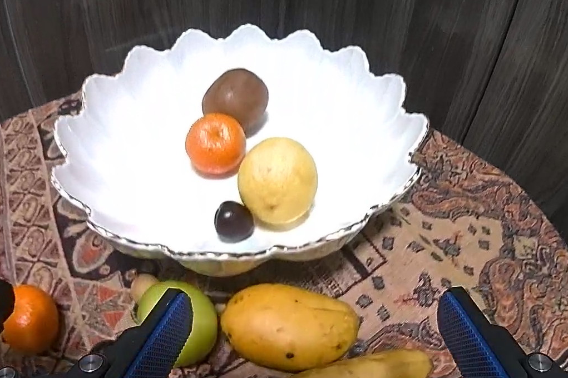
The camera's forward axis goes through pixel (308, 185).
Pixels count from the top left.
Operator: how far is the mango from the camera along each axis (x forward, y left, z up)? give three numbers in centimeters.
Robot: (16.6, 1.2, -6.6)
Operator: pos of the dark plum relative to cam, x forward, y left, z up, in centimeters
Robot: (21.4, 5.1, -1.7)
